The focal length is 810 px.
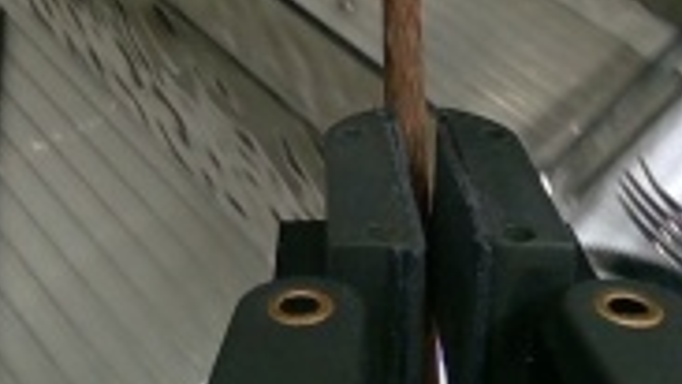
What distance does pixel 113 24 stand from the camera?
25.5 cm

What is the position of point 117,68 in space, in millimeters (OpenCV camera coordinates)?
(-76, -42, 274)

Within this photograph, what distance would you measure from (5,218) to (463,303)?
0.214 metres

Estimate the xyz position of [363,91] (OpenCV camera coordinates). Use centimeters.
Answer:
(0.6, -2.7, 21.6)

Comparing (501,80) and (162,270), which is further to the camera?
(501,80)

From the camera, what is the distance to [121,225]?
0.856 feet

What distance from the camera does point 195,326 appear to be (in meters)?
0.244

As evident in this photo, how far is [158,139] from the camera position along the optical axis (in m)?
0.279

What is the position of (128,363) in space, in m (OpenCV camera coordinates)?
(-0.061, 0.049, 0.236)

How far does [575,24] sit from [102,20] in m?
0.193

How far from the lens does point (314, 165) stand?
0.659 feet

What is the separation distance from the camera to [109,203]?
0.871 ft

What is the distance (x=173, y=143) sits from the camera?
271 millimetres

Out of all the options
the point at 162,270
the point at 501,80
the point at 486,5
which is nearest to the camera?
the point at 162,270

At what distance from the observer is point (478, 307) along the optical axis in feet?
0.256

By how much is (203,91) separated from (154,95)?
38 mm

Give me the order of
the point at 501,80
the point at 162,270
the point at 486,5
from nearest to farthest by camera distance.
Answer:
the point at 162,270, the point at 501,80, the point at 486,5

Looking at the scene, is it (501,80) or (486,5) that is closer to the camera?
(501,80)

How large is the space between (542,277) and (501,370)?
0.034 ft

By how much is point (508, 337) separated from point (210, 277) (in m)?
0.184

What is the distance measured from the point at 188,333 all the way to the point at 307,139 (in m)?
0.079

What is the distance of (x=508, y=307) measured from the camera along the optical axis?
0.077 metres
